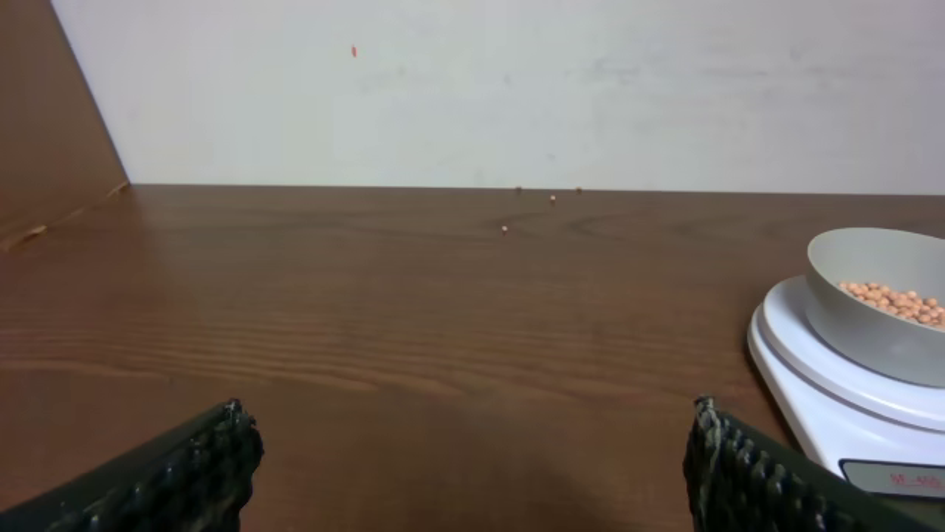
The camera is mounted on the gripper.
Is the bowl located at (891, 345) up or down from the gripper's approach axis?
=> down
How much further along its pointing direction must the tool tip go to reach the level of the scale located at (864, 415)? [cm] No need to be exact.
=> 13 centimetres
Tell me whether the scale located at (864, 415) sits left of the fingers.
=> no
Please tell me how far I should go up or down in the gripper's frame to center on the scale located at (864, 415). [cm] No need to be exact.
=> 12 centimetres down
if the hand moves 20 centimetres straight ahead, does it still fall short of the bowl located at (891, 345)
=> no
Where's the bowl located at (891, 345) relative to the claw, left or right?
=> right
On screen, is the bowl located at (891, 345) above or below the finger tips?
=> above
